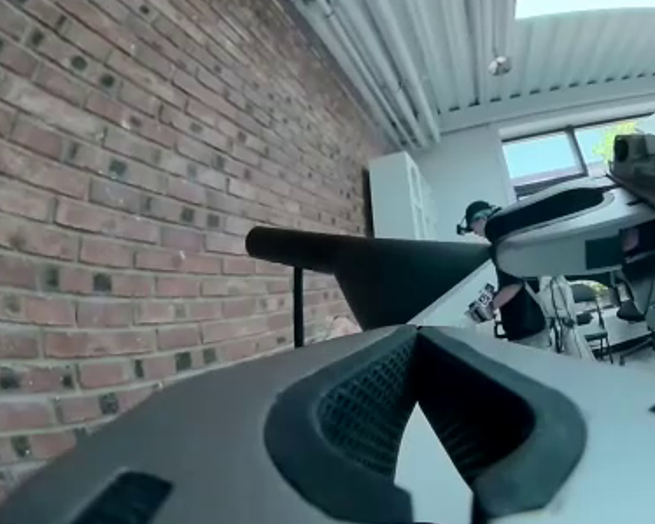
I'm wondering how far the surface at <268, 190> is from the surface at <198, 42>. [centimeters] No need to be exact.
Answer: 54 cm.
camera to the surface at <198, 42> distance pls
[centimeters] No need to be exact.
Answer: 65 cm.
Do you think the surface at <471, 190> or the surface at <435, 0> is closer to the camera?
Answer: The surface at <435, 0>.
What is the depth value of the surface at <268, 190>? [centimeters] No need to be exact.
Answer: 95 cm.
